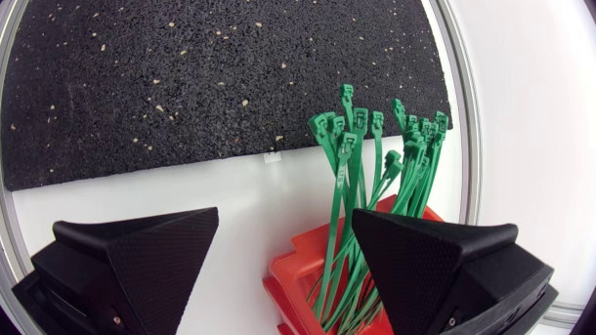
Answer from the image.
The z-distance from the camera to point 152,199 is 14.1 centimetres.
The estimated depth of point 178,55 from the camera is 13.2 centimetres.
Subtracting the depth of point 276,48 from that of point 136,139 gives -4.1 centimetres.
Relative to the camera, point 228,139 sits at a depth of 15.5 centimetres.
